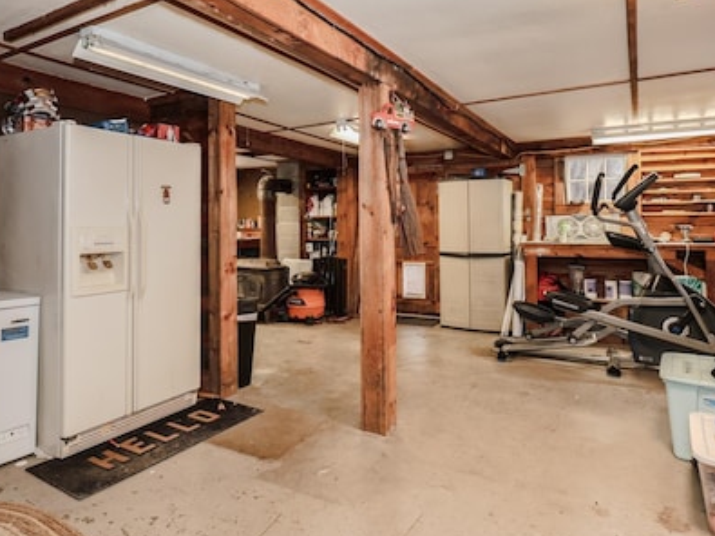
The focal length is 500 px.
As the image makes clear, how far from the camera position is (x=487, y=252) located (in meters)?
5.95

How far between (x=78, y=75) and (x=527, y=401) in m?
3.84

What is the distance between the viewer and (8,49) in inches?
106

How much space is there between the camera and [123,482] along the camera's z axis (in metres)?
2.59

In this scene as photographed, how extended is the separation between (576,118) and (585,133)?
0.83 m

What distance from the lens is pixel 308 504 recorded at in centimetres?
238

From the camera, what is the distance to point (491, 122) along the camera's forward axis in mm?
4802

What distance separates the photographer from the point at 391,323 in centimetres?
315

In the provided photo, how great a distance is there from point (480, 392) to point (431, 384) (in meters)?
0.38

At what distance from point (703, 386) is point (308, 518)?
2136mm

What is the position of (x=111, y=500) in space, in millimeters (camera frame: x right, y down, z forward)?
(-1155, 1076, 2428)

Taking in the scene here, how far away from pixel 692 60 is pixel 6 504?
444 centimetres

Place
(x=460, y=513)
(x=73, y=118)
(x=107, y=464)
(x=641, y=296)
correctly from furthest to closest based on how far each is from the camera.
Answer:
(x=641, y=296) > (x=73, y=118) > (x=107, y=464) > (x=460, y=513)

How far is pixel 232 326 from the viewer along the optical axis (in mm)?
3758

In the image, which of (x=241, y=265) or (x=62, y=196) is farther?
(x=241, y=265)

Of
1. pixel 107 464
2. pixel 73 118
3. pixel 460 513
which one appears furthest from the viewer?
pixel 73 118

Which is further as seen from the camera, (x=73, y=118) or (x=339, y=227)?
(x=339, y=227)

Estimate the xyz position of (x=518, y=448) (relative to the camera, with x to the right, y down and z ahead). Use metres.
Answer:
(0.92, 1.02, 2.98)

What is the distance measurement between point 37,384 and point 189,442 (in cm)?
91

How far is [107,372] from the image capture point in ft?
9.81

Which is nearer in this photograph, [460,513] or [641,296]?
[460,513]

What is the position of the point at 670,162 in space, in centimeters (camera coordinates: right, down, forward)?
(348, -120, 546)

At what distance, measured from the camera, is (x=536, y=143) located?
5968 mm
